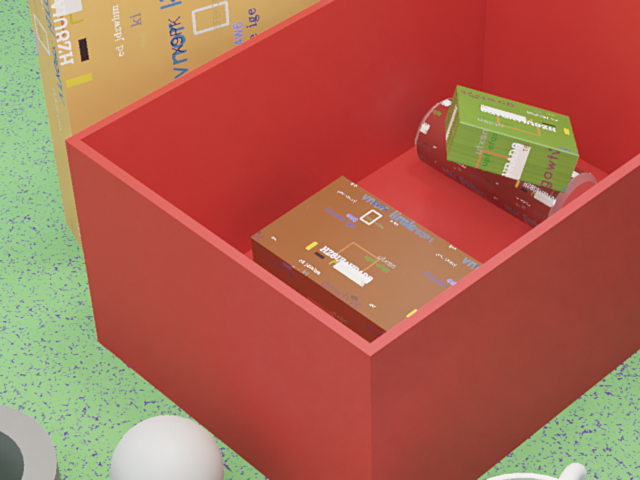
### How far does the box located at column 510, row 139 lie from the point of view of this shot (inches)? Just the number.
42.6

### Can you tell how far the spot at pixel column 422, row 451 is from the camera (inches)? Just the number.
36.9

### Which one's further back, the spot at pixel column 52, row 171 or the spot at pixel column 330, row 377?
spot at pixel column 52, row 171

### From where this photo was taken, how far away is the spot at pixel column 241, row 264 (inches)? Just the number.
35.6

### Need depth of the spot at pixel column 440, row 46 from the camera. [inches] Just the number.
47.7

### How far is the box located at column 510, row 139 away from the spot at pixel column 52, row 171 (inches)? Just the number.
14.4

